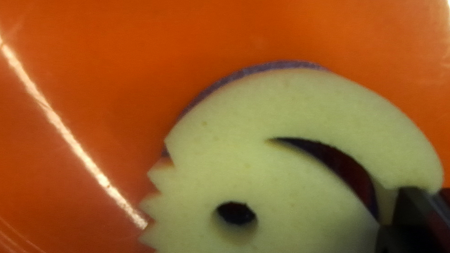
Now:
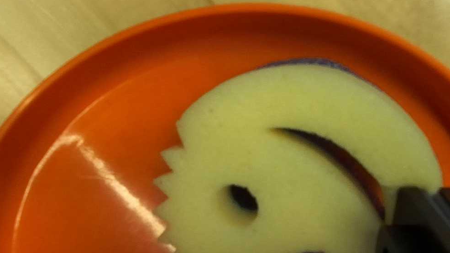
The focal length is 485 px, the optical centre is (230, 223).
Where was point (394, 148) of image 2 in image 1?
moved
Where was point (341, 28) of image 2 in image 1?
out of view
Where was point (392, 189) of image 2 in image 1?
moved
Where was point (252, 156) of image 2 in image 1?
moved
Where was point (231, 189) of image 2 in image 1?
moved
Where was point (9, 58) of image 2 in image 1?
out of view
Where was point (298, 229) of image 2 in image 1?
moved
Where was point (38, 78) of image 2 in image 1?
out of view
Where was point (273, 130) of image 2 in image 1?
moved
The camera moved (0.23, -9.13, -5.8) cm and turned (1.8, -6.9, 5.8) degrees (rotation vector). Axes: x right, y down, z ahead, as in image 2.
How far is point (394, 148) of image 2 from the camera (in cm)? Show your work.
In image 1: it moved, so can't triangulate
Depth ~ 14.7 cm
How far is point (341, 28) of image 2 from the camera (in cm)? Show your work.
In image 1: out of view, so can't triangulate
Depth ~ 17.3 cm
